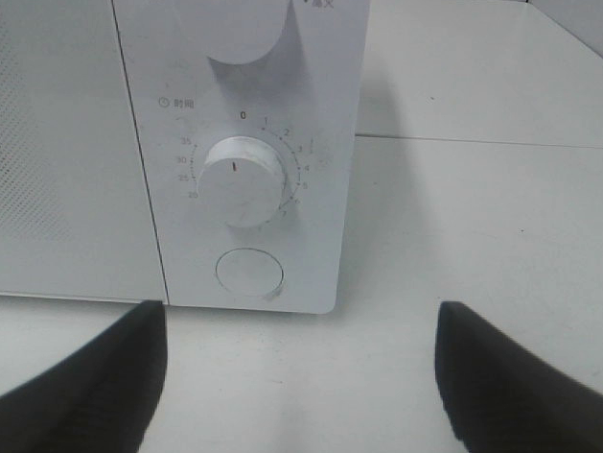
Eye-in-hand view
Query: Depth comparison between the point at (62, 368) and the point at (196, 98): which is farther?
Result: The point at (196, 98)
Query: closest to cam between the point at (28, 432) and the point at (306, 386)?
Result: The point at (28, 432)
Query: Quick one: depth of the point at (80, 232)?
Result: 244 mm
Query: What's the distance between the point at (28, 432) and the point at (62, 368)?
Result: 21 mm
